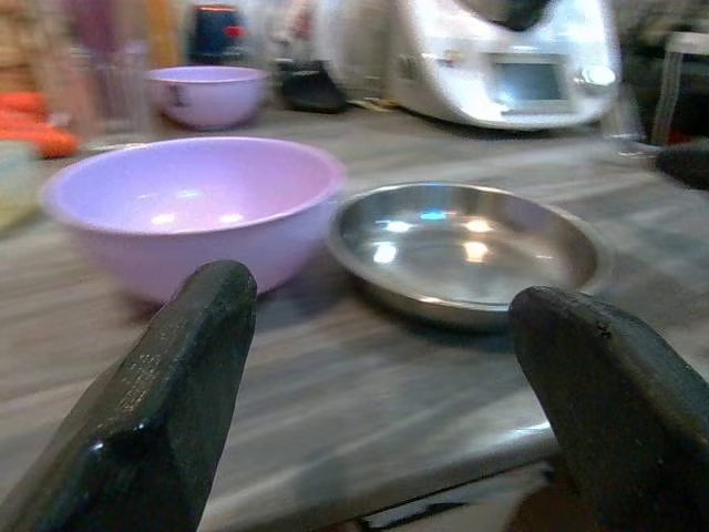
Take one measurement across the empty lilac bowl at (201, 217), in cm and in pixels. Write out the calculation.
True size ≈ 11.4 cm
Opposite edges: (70, 230), (336, 205)
Size in pixels = sqrt((336 - 70)^2 + (230 - 205)^2) = 267 px
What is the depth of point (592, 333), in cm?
7.5
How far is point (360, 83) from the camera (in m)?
0.730
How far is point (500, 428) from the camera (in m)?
0.174
